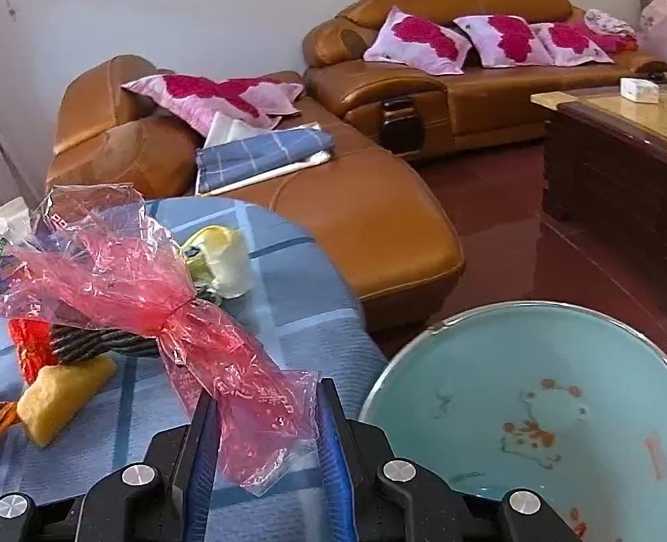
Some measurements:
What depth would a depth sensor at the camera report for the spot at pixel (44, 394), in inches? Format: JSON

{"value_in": 8.8}

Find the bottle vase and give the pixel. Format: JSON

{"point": null}

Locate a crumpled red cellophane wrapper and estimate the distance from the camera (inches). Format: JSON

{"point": [145, 292], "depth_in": 4.7}

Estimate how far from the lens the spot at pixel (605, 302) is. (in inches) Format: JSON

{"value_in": 41.6}

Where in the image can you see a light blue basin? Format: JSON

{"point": [543, 443]}

